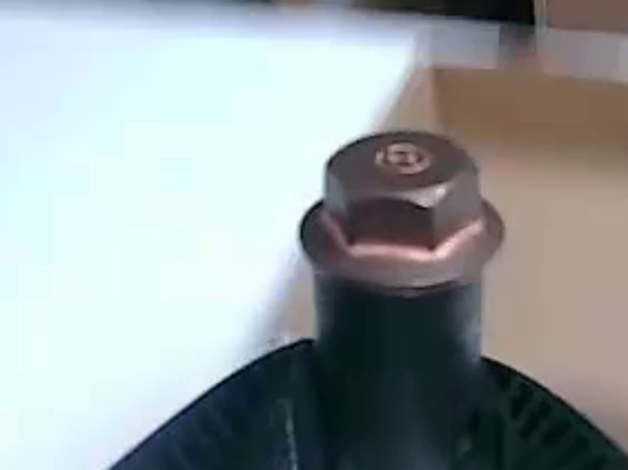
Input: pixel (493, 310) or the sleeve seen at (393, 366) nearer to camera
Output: The sleeve seen at (393, 366)
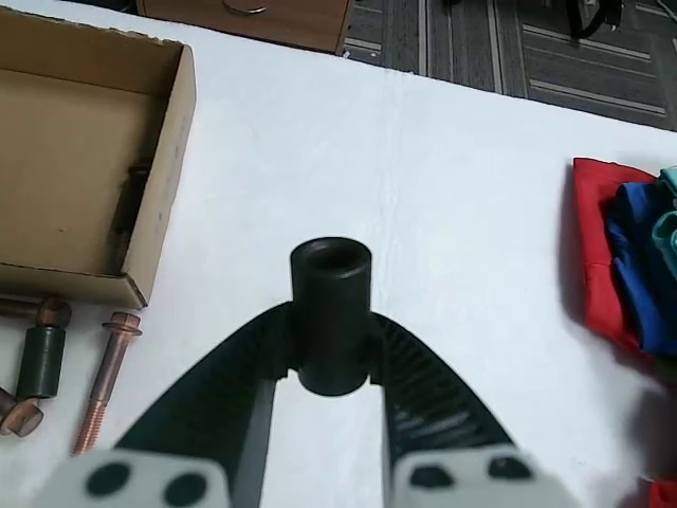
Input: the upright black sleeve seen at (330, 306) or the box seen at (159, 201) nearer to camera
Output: The upright black sleeve
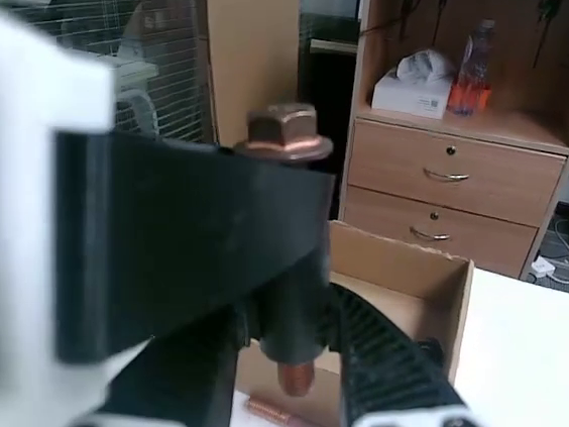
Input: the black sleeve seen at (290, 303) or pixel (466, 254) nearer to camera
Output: The black sleeve seen at (290, 303)
